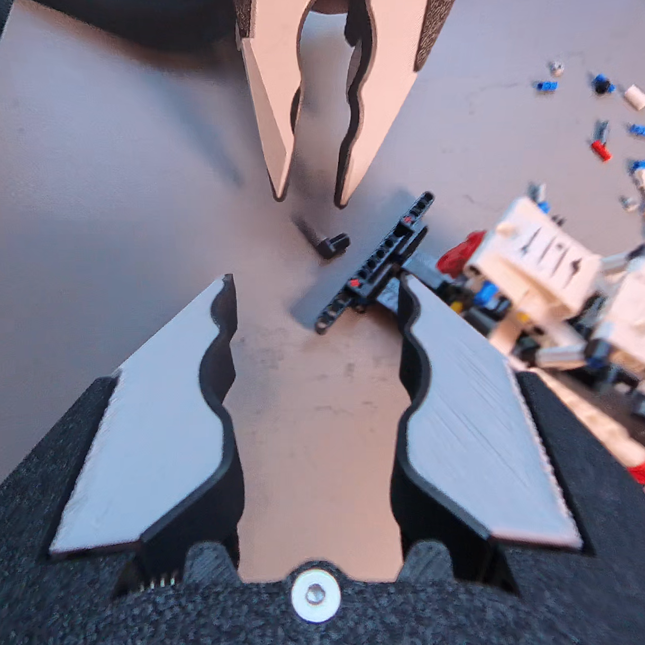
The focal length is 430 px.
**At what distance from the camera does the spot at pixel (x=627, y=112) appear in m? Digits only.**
0.306

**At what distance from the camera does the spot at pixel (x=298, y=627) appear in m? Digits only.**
0.049

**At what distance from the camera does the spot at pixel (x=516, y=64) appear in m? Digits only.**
0.301

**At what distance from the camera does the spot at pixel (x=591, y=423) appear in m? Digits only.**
0.153

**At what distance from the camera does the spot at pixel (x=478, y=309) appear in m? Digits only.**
0.164

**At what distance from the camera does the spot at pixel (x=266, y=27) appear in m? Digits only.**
0.166

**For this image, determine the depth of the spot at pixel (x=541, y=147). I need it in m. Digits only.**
0.277

